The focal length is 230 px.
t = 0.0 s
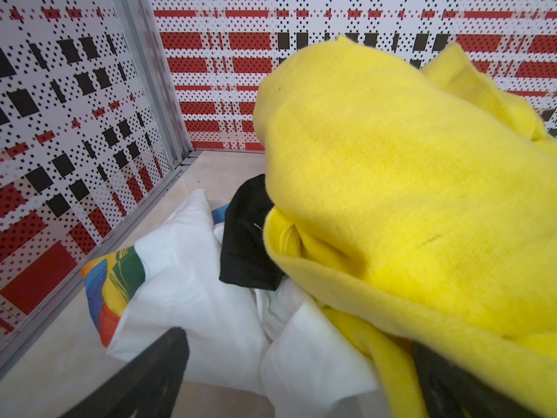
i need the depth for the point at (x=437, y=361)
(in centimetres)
7 centimetres, roughly.
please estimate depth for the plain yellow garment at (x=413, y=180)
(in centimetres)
I'd estimate 9 centimetres.
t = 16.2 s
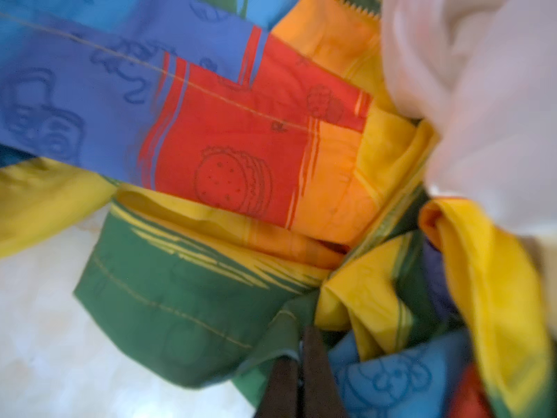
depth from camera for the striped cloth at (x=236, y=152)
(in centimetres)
It's about 10 centimetres away.
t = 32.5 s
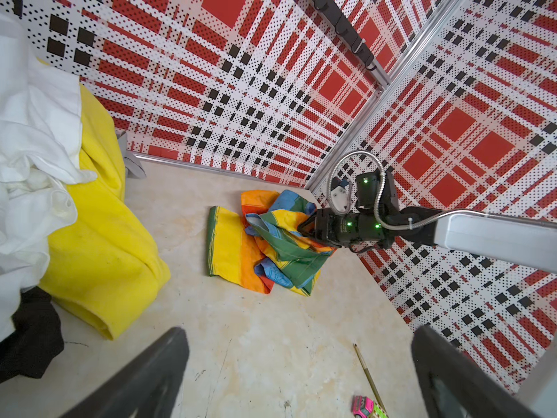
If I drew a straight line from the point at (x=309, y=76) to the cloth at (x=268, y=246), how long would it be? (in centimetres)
Estimated: 45 centimetres.
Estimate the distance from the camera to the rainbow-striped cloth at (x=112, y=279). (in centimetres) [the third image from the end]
It's about 19 centimetres away.
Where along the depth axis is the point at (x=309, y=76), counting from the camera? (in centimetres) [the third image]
That's 64 centimetres.
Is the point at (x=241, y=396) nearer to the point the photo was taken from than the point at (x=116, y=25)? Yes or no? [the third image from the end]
yes
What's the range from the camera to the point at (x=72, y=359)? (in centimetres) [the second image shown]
I'd estimate 11 centimetres.
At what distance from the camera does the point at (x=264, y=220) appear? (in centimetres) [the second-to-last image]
Estimated at 10 centimetres.
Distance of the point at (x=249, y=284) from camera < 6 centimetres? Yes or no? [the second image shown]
no
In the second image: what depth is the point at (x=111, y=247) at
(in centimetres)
I'd say 11 centimetres.
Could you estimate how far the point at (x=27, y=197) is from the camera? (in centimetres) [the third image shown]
It's 25 centimetres away.
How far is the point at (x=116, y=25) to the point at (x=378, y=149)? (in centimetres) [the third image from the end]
I get 45 centimetres.
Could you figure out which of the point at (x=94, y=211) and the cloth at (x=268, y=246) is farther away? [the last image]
The cloth at (x=268, y=246) is the farther one.
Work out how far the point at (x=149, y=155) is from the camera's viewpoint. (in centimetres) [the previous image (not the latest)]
Somewhere near 9 centimetres.
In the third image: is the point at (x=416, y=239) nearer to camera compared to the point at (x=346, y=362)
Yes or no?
yes
